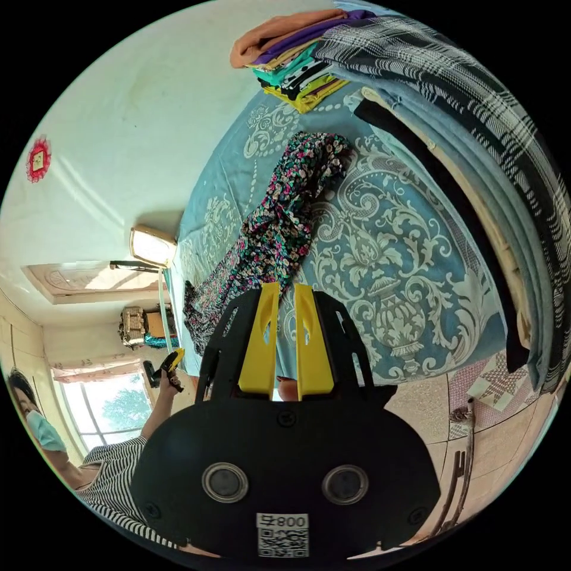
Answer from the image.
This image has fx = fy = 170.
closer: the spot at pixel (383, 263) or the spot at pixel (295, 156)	The spot at pixel (383, 263).
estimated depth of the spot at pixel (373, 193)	18.9 cm.
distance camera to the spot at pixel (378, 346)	19.3 cm.
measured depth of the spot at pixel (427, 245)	15.0 cm.
